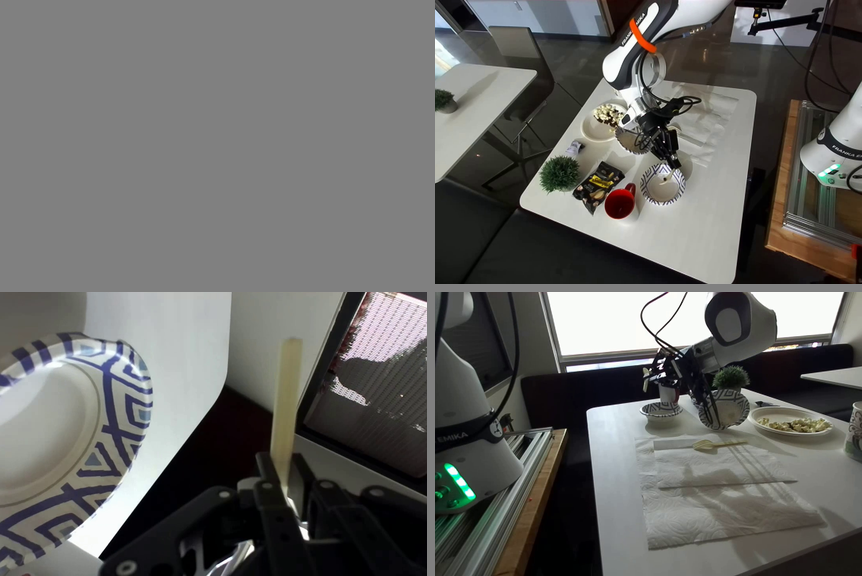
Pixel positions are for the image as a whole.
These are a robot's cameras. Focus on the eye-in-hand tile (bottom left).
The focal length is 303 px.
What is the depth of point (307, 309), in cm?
71.4
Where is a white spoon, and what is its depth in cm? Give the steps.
Pixel: (286, 398)
Edges: (273, 416), (296, 418)
Size in the image = √((296 - 273)² + (418 - 416)²) = 23 px
True size ≈ 1.1 cm
Distance from the camera = focal length × true size / size in the image = 303 × 1.1 / 23 = 14.5 cm
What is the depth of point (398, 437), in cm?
96.6
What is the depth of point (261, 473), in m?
0.145
